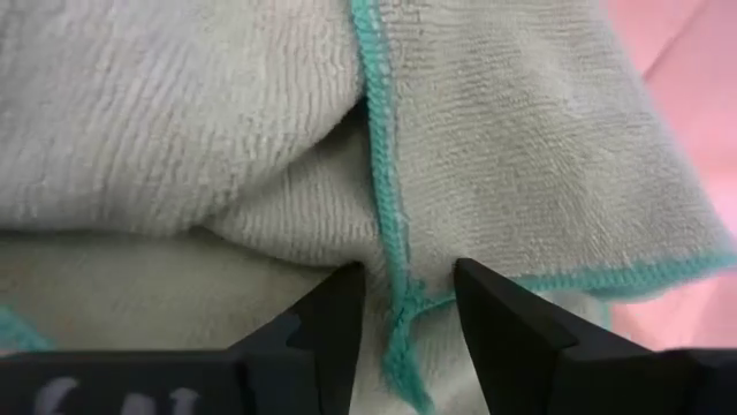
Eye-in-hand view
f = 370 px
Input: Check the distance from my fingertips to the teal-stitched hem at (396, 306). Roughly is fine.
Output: 0.01 meters
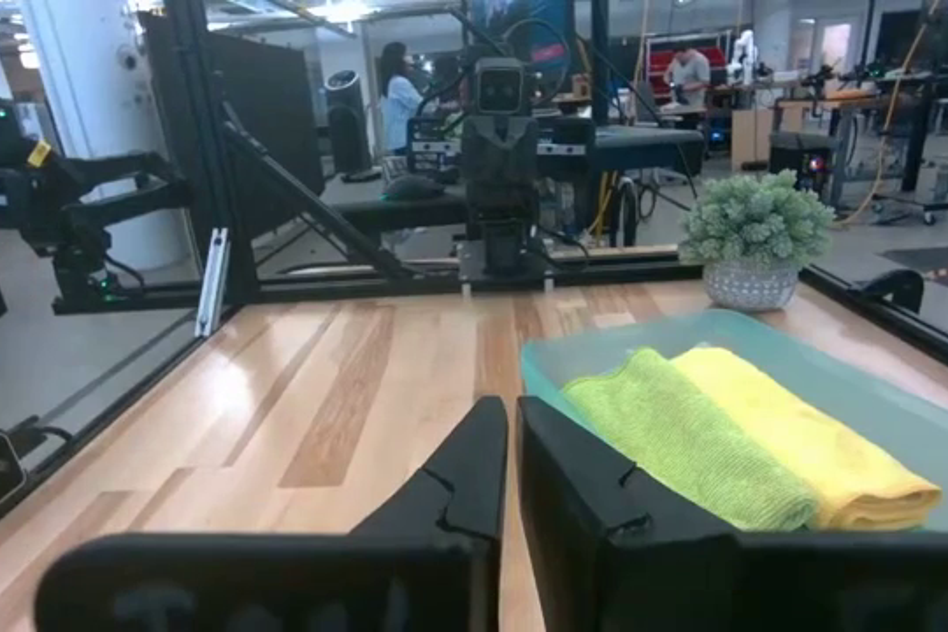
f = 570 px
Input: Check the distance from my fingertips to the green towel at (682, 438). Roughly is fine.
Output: 0.24 meters
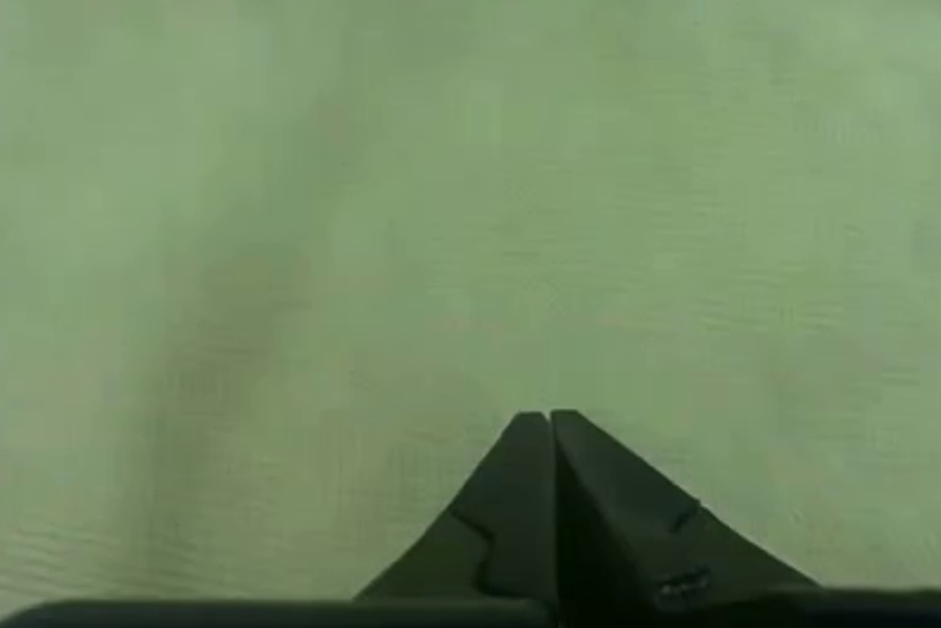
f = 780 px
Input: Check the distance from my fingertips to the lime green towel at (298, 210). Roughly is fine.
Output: 0.06 meters
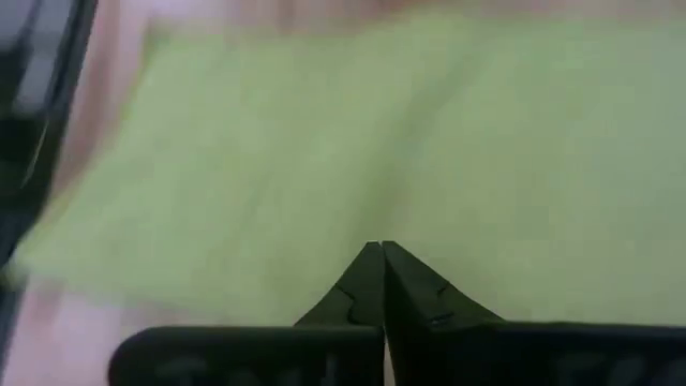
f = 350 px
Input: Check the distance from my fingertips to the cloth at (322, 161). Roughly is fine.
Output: 0.06 meters
